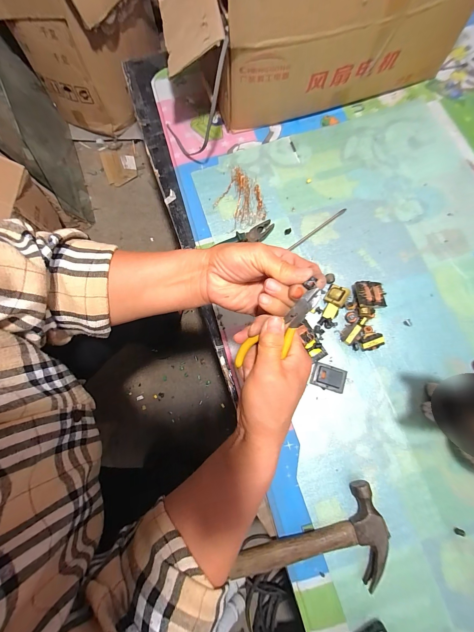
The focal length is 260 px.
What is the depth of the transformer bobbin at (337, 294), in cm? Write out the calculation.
Opposite edges: (328, 289), (347, 299)
Actual size ≈ 4.3 cm
Apparent size = √((347 - 328)² + (299 - 289)²) = 21 px
Distance = focal length · actual size / apparent size = 260 · 4.3 / 21 = 53.2 cm
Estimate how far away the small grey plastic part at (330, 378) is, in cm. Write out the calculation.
Opposite edges: (311, 373), (345, 382)
Actual size ≈ 6.2 cm
Apparent size = √((345 - 311)² + (382 - 373)²) = 35 px
Distance = focal length · actual size / apparent size = 260 · 6.2 / 35 = 46.1 cm
